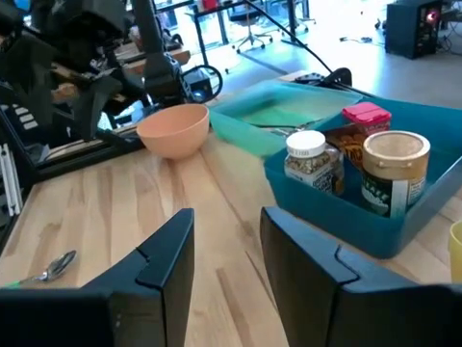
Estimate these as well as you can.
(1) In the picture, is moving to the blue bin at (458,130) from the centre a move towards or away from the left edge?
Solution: away from
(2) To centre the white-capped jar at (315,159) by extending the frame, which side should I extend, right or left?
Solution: right
